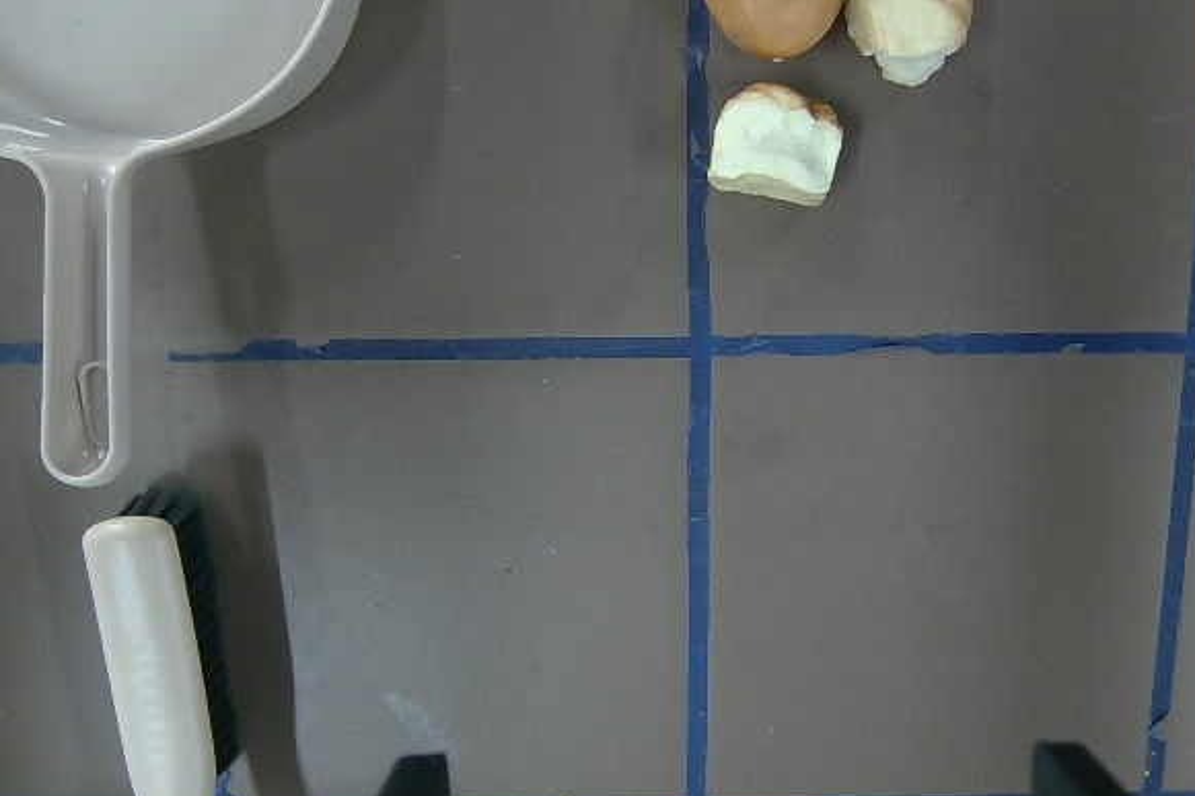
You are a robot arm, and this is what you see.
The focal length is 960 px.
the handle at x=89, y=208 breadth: 3.2 cm
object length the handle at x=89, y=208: 12.7 cm
